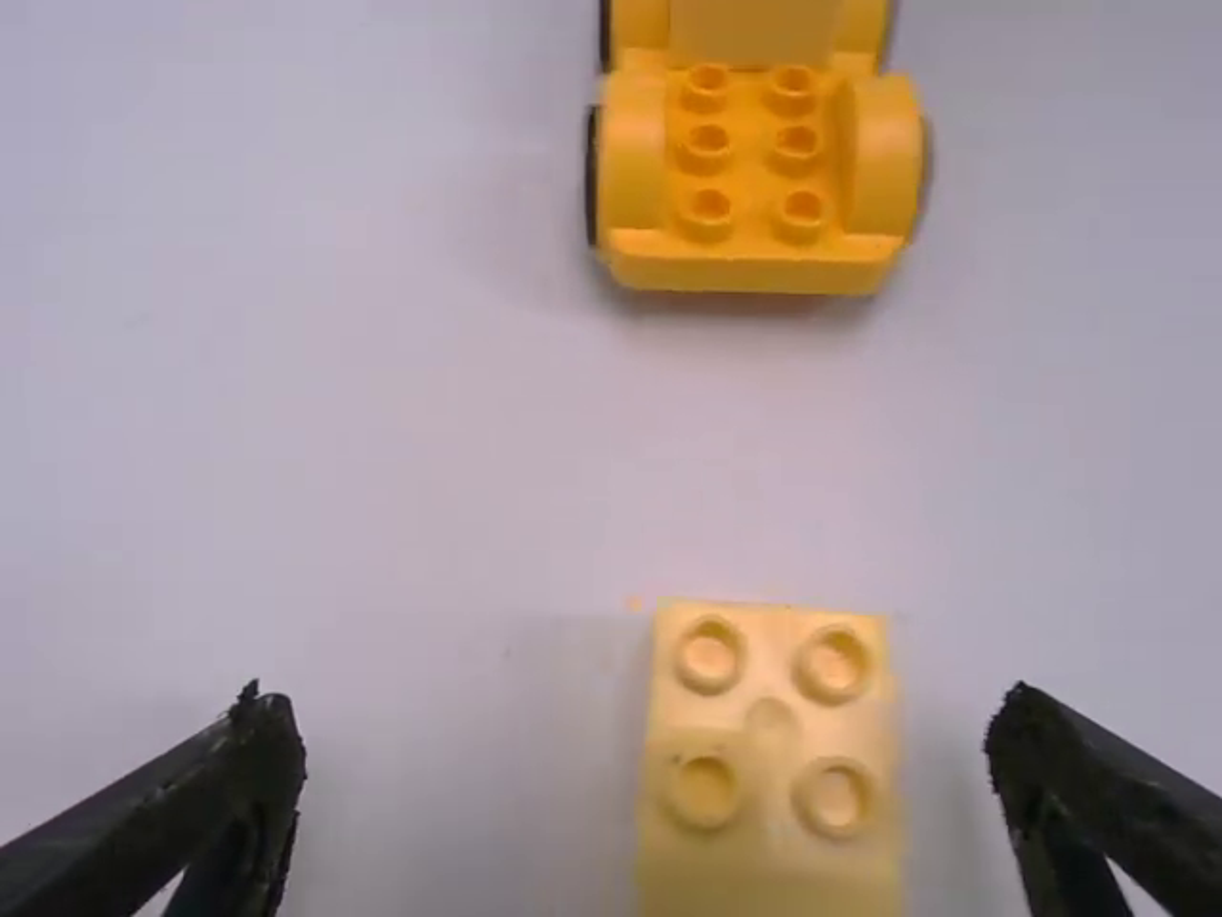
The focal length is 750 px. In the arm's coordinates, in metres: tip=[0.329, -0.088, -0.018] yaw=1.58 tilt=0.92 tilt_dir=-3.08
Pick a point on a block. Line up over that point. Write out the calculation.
Block: pixel (768, 765)
Going straight down, the gripper lands at: (631, 737)
Gap right in the picture ~ 0.017 m
Gap up in the picture ~ -0.004 m
Picture right, in the arm's axes = (cos(yaw), sin(yaw)) = (cos(1.58), sin(1.58)) = (-0.009, 1.000)
Picture up, in the arm's axes = (-sin(yaw), cos(yaw)) = (-1.000, -0.009)
Move = gap right * picture right + gap up * picture up = 0.017 * (-0.009, 1.000) + (-0.004) * (-1.000, -0.009) = (0.004, 0.017) m
Goal = tip + move = (0.329, -0.088) + (0.004, 0.017) = (0.333, -0.071) m
Length of the move = sqrt(0.004**2 + 0.017**2) = 0.017 m
Already lined up (within 0.02 m)? 0.017 < 0.02, so yes
